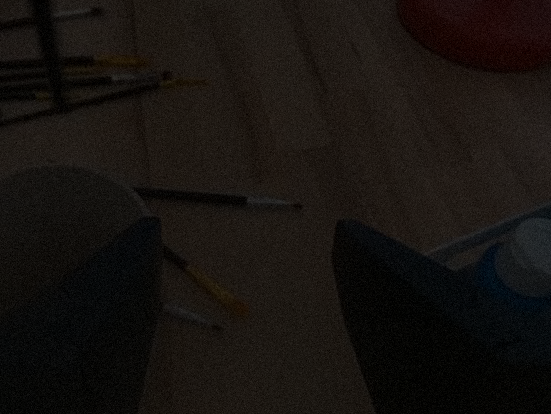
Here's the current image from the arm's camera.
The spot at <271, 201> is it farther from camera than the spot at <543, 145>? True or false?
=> false
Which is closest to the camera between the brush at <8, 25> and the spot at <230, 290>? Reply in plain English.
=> Comparing how far the brush at <8, 25> and the spot at <230, 290> are from the camera, the nearer is the spot at <230, 290>.
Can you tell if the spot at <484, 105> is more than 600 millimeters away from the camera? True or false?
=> false
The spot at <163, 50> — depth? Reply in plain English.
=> The distance from the camera to the spot at <163, 50> is 417 millimeters.
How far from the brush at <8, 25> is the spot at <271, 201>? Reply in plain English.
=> The 3D distance between the spot at <271, 201> and the brush at <8, 25> comes to 291 millimeters.
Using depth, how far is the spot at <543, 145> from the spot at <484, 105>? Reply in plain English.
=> Taking depth into account, the spot at <543, 145> and the spot at <484, 105> are 50 millimeters apart.
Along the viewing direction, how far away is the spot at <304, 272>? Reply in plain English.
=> The spot at <304, 272> appears at a camera distance of 316 millimeters.
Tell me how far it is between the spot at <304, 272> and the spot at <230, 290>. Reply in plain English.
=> From the spot at <304, 272> to the spot at <230, 290> it is 47 millimeters.
